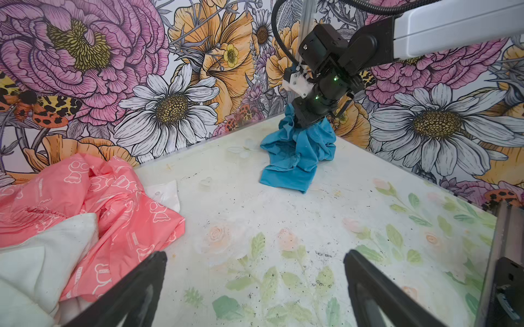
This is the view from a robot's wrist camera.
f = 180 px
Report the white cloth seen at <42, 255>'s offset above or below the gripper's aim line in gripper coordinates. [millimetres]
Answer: Shift 140 mm down.
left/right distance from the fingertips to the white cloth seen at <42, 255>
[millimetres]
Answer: Maybe 292 mm to the left.
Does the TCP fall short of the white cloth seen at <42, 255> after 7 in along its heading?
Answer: nope
